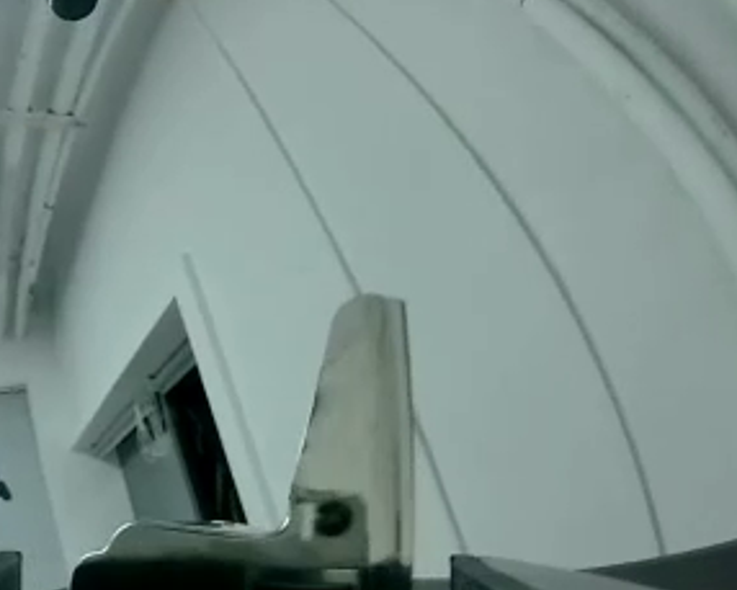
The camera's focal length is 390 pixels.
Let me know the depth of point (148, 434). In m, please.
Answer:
1.767 m
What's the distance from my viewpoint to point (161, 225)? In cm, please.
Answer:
117.1 cm
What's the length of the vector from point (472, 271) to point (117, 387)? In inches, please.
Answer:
67.0 in
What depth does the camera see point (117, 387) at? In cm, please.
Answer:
155.1 cm
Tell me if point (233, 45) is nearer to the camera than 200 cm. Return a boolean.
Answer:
True
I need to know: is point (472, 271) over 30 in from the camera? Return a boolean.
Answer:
False
